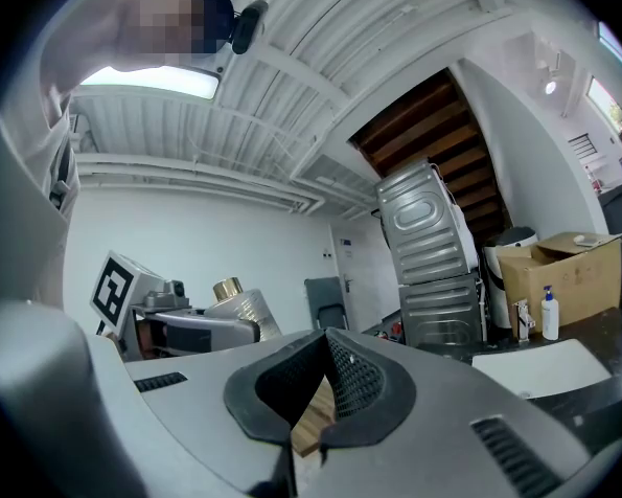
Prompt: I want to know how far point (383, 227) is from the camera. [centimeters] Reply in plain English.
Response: The camera sees point (383, 227) at a depth of 117.4 centimeters.

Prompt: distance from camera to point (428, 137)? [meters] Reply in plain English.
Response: In camera coordinates, point (428, 137) has a depth of 1.179 meters.

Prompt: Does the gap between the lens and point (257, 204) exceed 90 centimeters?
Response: Yes.

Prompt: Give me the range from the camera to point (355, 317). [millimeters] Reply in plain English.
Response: The range from the camera to point (355, 317) is 2534 millimeters.

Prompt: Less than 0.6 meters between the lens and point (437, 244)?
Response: No.

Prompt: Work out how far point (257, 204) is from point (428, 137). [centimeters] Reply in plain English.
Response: As the crow flies, point (257, 204) to point (428, 137) is 224.3 centimeters.

